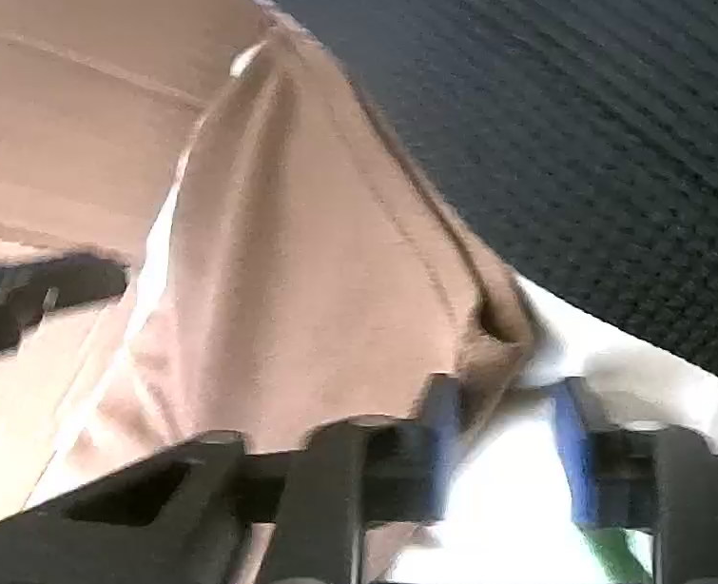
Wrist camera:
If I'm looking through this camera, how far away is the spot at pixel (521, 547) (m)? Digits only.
0.163
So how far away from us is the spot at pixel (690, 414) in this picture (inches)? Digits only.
5.4
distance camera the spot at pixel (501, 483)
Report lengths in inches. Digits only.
6.8
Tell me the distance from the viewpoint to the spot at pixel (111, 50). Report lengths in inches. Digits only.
11.5
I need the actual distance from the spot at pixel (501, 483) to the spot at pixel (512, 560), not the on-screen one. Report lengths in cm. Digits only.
2.0
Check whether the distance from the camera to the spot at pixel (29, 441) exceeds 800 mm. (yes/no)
no
